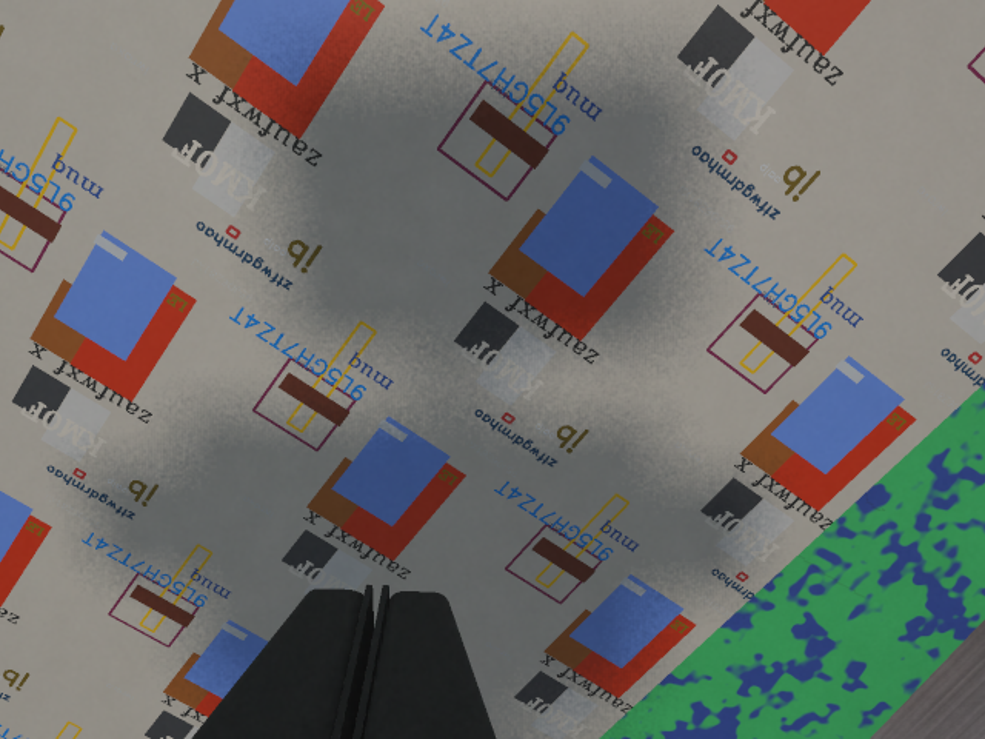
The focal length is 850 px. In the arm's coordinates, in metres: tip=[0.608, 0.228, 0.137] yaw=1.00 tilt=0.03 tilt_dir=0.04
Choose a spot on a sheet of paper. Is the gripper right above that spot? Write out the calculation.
Sheet of paper: at (394, 321)
Going straight down, the gripper lands at: (423, 344)
Gap right in the picture ≈ -0.005 m
Gap up in the picture ≈ 0.005 m
Picture right, in the arm's axes = (cos(yaw), sin(yaw)) = (cos(1.00), sin(1.00)) = (0.540, 0.841)
Picture up, in the arm's axes = (-sin(yaw), cos(yaw)) = (-0.841, 0.540)
Move = gap right × picture right + gap up × picture up = -0.005 × (0.540, 0.841) + 0.005 × (-0.841, 0.540) = (-0.007, -0.002) m
Target = tip + move = (0.608, 0.228) + (-0.007, -0.002) = (0.601, 0.226) m
Distance to move = √((-0.007)² + (-0.002)²) = 0.007 m
Lined up (within 0.02 m)? 0.007 < 0.02, so yes
